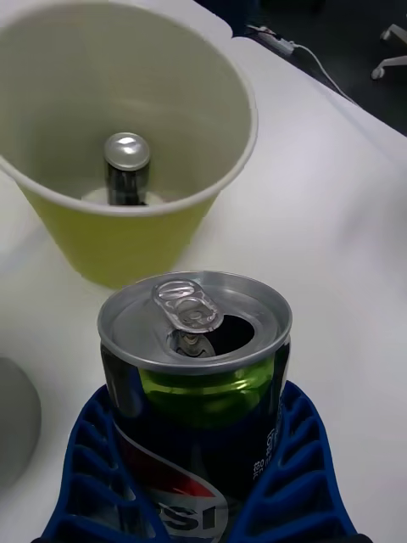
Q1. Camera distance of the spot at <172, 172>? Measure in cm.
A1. Approximately 41.6 centimeters

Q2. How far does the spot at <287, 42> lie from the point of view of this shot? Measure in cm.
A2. Approximately 187.8 centimeters

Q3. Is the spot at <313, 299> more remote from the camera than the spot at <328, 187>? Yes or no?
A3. No

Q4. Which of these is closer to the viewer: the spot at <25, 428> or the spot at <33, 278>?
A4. The spot at <25, 428>

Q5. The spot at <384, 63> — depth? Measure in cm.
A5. Approximately 194.9 centimeters

